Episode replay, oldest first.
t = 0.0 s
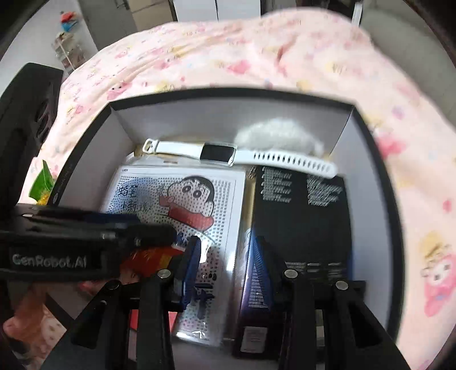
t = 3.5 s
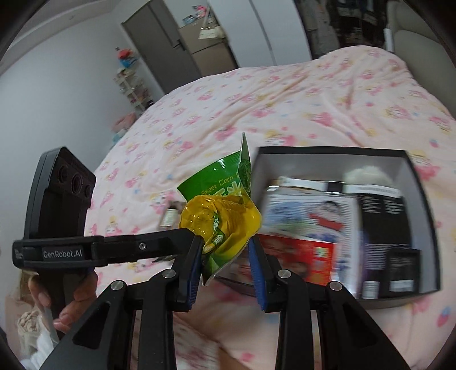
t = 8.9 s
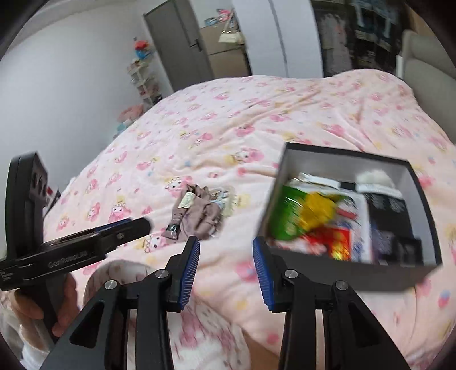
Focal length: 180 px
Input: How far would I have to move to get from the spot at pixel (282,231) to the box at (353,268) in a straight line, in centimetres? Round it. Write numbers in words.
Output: Thirteen centimetres
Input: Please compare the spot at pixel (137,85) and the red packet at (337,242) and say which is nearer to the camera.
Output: The red packet at (337,242)
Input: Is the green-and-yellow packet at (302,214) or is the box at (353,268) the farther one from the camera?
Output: The green-and-yellow packet
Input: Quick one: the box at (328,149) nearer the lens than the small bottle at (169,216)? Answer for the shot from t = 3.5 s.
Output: Yes
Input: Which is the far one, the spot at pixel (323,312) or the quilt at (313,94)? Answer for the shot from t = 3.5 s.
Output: The quilt at (313,94)
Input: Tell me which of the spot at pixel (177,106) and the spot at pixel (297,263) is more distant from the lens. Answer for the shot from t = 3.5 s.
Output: The spot at pixel (177,106)
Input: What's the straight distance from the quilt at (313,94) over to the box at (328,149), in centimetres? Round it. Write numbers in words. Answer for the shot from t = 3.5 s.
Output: Forty-three centimetres
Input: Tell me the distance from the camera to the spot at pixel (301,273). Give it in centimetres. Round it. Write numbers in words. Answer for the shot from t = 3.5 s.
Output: Twenty-one centimetres
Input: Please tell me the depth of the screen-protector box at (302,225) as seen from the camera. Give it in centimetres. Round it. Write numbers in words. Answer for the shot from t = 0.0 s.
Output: Fifteen centimetres
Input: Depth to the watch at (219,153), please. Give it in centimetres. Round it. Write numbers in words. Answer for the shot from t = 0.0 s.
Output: Nineteen centimetres
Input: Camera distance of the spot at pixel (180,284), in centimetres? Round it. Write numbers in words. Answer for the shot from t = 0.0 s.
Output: Seven centimetres
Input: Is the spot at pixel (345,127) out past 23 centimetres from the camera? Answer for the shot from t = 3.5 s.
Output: Yes
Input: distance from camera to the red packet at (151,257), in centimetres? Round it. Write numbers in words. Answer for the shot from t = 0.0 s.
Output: Fifteen centimetres
